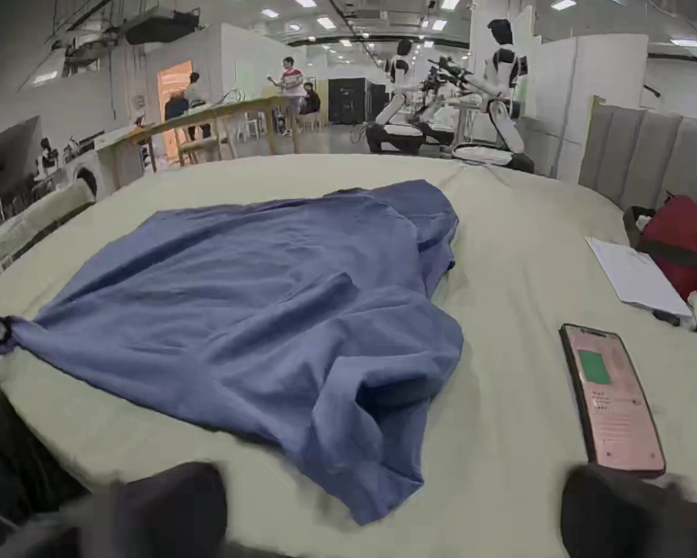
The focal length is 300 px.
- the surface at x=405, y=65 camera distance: 297.6cm.
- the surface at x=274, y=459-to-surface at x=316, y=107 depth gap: 622.9cm.
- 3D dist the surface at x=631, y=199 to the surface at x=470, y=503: 90.7cm.
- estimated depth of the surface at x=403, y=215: 45.6cm.
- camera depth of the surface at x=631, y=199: 55.6cm.
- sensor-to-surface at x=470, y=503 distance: 12.9cm.
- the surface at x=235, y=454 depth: 16.7cm.
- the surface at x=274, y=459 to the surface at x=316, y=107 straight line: 754.1cm.
